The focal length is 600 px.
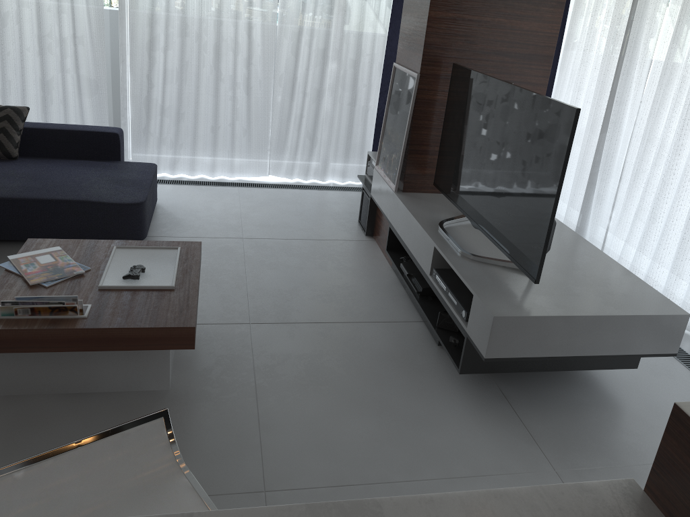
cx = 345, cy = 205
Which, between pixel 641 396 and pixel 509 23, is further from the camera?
pixel 509 23

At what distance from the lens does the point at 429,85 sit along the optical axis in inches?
132

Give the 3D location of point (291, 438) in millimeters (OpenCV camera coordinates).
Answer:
(-201, 876, 2234)

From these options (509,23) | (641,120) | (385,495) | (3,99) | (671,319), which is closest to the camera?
(385,495)

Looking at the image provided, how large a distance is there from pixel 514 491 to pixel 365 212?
315cm

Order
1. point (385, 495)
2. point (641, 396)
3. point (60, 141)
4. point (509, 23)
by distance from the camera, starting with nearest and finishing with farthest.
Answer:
point (385, 495) → point (641, 396) → point (509, 23) → point (60, 141)

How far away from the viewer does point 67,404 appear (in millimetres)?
2281

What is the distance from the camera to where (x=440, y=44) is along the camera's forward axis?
130 inches

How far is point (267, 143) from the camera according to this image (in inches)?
198

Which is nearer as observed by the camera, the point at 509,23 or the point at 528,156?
the point at 528,156

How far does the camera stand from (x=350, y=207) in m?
4.70

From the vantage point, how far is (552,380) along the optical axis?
2.77 meters

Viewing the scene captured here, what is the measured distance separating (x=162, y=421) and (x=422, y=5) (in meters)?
2.70

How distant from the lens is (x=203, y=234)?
3913mm

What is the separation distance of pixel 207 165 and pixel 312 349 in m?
2.63

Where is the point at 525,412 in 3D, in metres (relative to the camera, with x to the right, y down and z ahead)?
(0.77, 0.88, 2.52)

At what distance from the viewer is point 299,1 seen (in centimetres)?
465

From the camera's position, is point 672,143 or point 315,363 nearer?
point 315,363

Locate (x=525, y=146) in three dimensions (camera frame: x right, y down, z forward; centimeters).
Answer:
(75, -24, 246)

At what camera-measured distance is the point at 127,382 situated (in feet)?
7.77

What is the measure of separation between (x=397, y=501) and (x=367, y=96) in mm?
4244

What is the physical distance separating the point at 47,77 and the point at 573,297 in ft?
13.3

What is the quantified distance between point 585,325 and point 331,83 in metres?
3.19
